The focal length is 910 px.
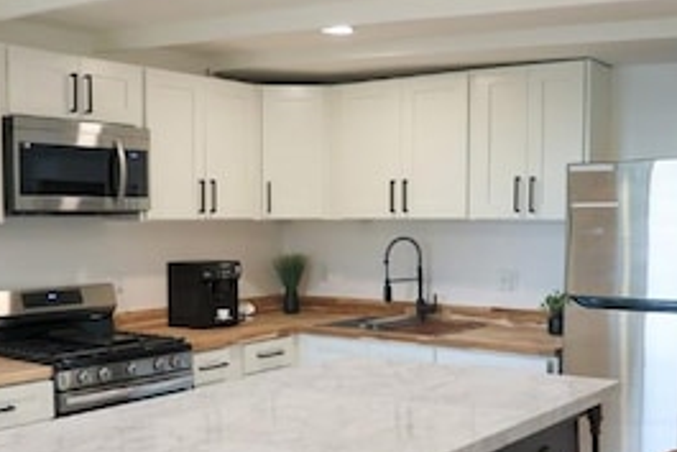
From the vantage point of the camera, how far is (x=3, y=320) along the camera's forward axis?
4.00m

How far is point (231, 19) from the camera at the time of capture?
13.1ft

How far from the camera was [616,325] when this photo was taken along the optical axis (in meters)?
3.71

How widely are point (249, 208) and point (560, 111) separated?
167 centimetres

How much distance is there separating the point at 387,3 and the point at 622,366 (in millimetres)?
1734

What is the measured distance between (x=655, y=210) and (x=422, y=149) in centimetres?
137

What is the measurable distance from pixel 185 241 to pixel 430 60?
5.35ft

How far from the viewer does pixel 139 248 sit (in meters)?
4.71

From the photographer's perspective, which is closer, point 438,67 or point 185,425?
point 185,425

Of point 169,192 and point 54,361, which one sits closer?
point 54,361

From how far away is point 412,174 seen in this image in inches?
185

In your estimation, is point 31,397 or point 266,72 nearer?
point 31,397

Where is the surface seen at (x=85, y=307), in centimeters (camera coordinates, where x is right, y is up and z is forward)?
(-122, -40, 434)

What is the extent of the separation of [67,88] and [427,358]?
203 centimetres

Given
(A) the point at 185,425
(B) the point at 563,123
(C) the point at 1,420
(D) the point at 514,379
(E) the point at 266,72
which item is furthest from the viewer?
(E) the point at 266,72

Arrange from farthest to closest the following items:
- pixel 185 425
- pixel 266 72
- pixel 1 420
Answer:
pixel 266 72, pixel 1 420, pixel 185 425

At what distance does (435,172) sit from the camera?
4.62 metres

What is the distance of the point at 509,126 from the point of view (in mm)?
4400

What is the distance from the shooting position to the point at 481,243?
492cm

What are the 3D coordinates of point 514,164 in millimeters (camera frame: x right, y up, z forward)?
(839, 284, 4385)

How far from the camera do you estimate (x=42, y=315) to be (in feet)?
13.7

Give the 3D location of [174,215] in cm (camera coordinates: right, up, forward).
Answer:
(-80, 4, 447)

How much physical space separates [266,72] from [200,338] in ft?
5.27
